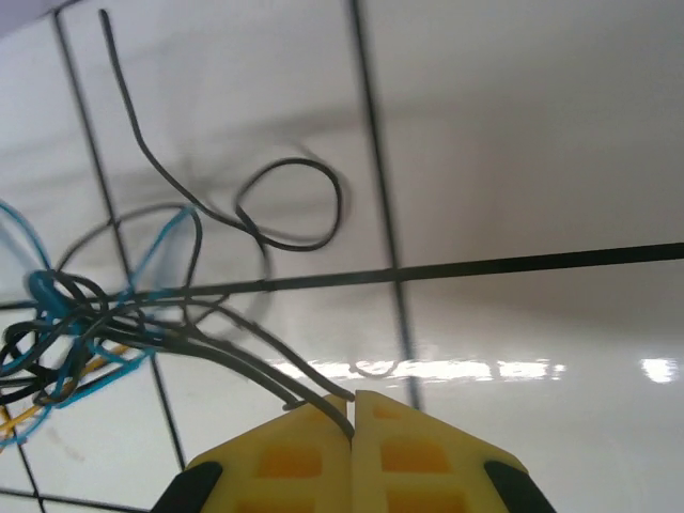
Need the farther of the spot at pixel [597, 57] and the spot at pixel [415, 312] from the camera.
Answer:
The spot at pixel [415, 312].
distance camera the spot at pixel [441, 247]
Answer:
It's roughly 11.6 centimetres from the lens.
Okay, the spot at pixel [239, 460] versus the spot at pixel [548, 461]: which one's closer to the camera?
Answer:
The spot at pixel [239, 460], it seems.
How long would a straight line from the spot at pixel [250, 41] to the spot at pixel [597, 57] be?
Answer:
Roughly 8.8 centimetres in a straight line.
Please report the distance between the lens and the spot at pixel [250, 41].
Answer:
I'd say 11.8 centimetres.
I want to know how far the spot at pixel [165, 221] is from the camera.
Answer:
I'd say 14.3 centimetres.
